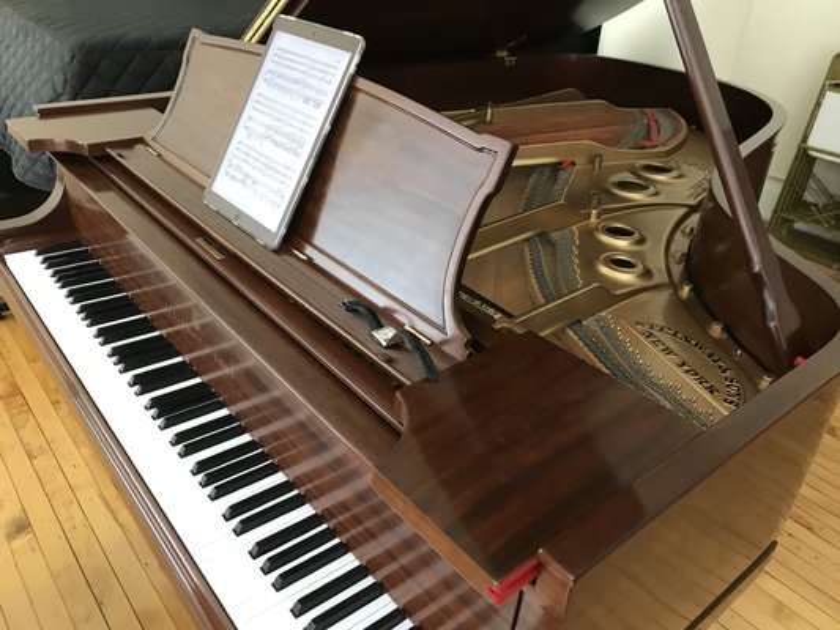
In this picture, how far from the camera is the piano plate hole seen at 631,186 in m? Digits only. 1.86
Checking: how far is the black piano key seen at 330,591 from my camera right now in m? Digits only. 1.15
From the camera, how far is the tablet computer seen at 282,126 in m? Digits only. 1.34
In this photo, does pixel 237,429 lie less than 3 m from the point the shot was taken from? Yes.
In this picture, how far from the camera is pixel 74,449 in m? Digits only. 2.02
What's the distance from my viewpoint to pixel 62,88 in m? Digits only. 2.00
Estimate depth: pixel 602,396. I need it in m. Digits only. 1.10
